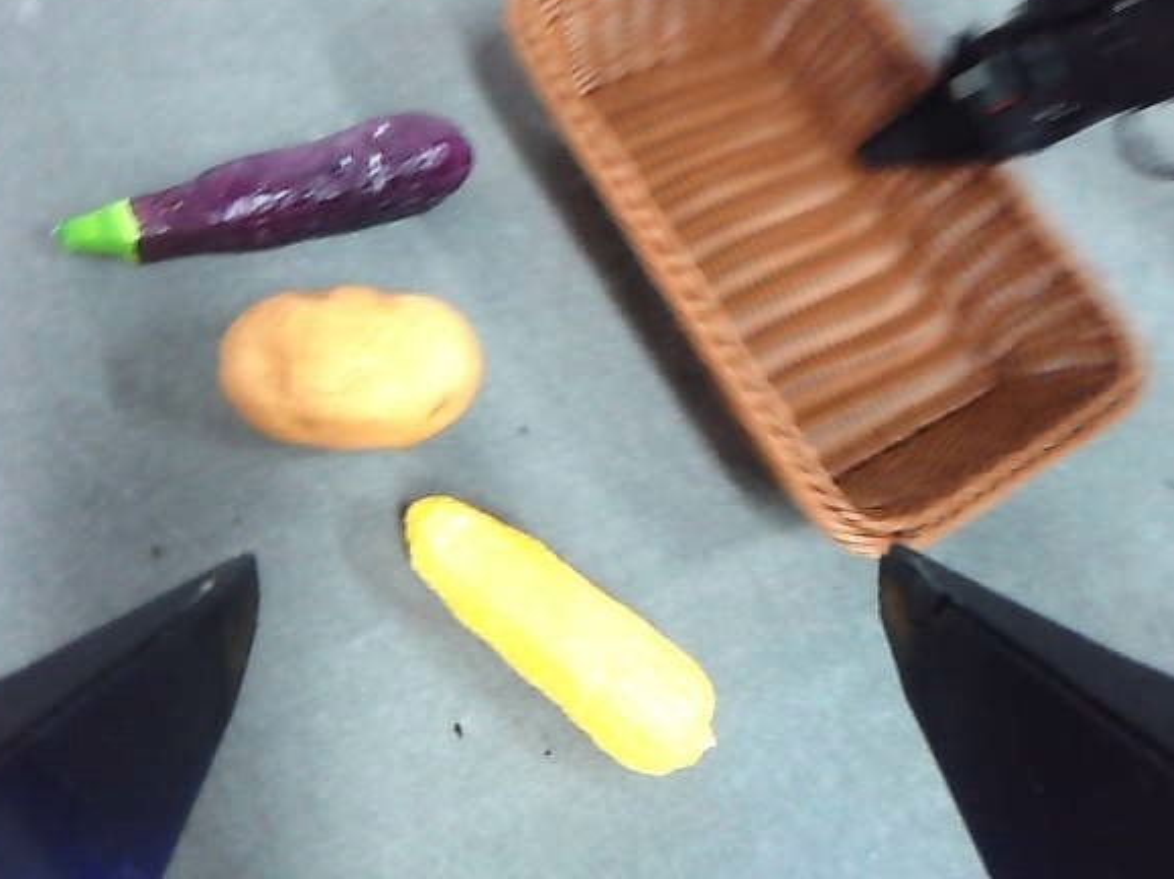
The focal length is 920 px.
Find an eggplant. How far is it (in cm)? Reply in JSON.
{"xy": [303, 183], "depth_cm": 37.8}
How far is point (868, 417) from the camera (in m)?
0.435
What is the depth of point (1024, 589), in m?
0.431
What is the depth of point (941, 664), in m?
0.114
